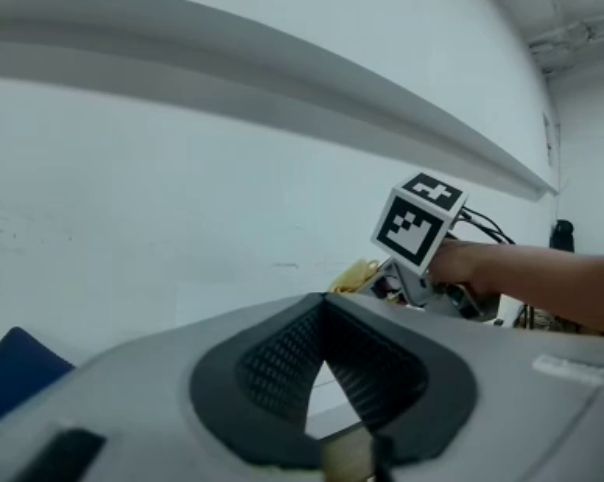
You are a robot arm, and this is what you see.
Say the depth of pixel (516, 293). I need it in metres.
Answer: around 0.188 m
What's the camera's distance to pixel (304, 230)? I need it in metres.
Answer: around 0.618 m
If you measured from the camera, would pixel (491, 280) or pixel (181, 296) be closer?
Answer: pixel (491, 280)
Estimate the distance from the camera to pixel (438, 291). I need it in metres.
Answer: around 0.226 m
For this image, determine the depth of pixel (374, 17). I need it in metres.
Answer: around 0.409 m
